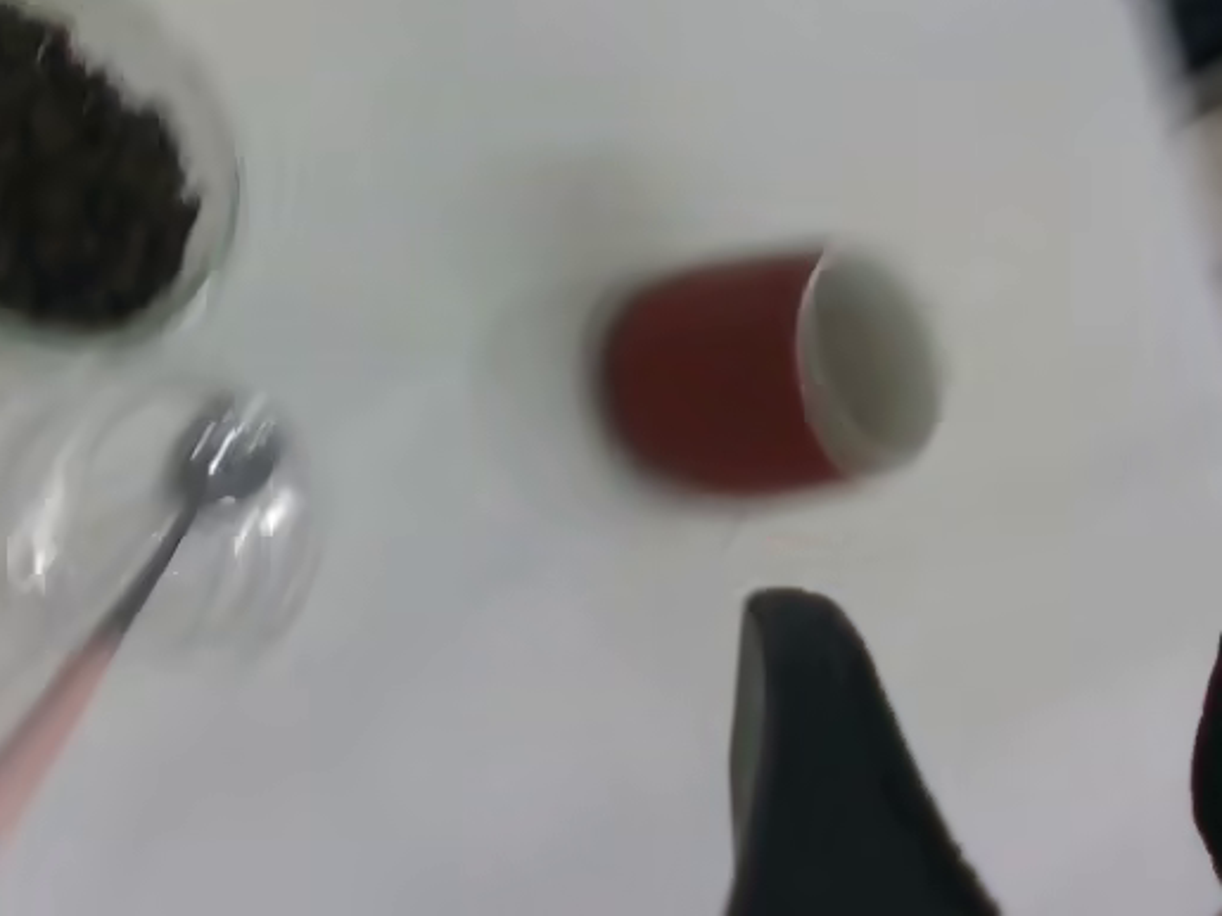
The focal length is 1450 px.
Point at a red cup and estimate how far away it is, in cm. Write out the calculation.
Position in the image: (777, 371)
Edge pixels: (604, 400), (933, 349)
Size in the image = √((933 − 604)² + (400 − 349)²) = 333 px
Actual size ≈ 11.0 cm
Distance = focal length × actual size ÷ size in the image = 1450 × 11.0 ÷ 333 = 47.9 cm
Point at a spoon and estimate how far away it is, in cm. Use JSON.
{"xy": [233, 447], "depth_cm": 40.6}
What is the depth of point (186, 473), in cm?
39.5
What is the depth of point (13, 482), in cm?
36.3
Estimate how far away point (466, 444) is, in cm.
46.3
